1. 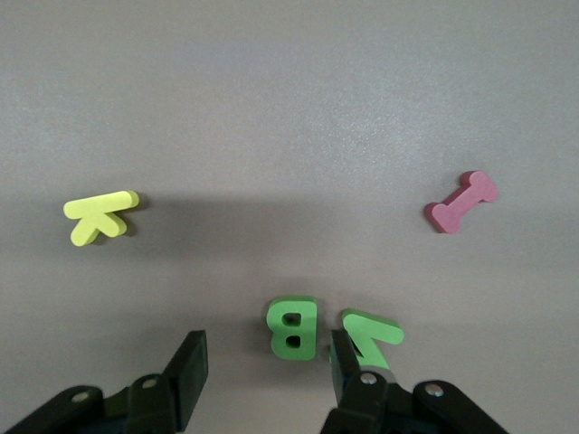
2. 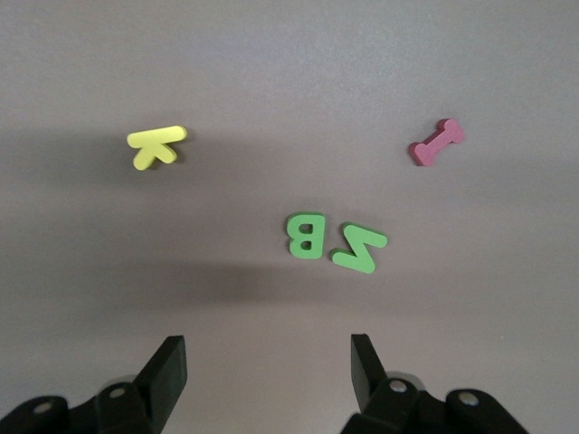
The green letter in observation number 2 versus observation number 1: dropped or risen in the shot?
risen
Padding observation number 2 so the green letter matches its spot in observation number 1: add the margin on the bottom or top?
top
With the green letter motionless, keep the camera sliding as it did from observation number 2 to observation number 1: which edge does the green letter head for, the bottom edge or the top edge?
the bottom edge
